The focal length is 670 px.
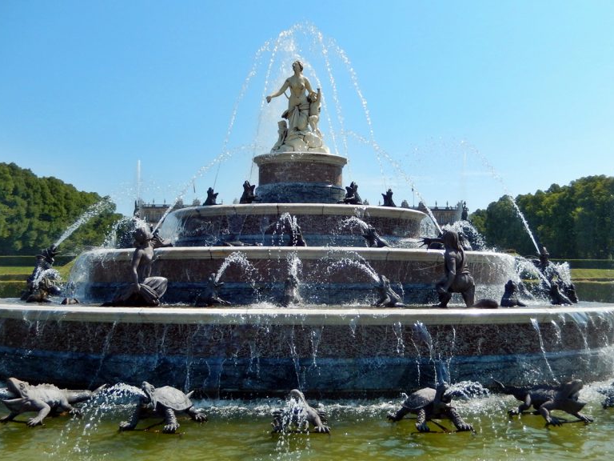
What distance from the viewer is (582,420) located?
8610mm

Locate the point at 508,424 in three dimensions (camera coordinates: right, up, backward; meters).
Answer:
(2.59, -2.49, -8.52)

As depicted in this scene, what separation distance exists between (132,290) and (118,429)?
371 centimetres

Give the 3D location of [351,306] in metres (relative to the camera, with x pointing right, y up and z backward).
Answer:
(0.85, -1.45, -12.77)

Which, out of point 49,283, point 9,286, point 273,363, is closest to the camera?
point 273,363

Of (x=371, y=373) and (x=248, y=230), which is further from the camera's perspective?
(x=248, y=230)

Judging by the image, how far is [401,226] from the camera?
1762 cm

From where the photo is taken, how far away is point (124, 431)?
8.11m

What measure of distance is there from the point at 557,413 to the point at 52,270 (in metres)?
12.5

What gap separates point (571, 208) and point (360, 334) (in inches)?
2709

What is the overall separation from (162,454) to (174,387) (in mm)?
2203

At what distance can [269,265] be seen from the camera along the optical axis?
13.1 m

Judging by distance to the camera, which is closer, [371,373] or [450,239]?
[371,373]

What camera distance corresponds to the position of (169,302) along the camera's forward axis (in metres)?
13.5

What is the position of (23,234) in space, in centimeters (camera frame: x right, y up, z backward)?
(-3010, -47, -7122)

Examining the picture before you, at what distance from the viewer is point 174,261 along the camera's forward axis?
13.7 metres

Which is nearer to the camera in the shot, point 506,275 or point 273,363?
point 273,363

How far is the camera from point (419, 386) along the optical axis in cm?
985

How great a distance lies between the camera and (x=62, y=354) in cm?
1036

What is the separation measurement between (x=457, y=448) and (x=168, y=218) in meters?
12.9

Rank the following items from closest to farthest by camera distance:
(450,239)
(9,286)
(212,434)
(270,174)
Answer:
1. (212,434)
2. (450,239)
3. (270,174)
4. (9,286)

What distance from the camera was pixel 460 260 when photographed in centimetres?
1203

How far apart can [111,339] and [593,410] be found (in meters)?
7.09
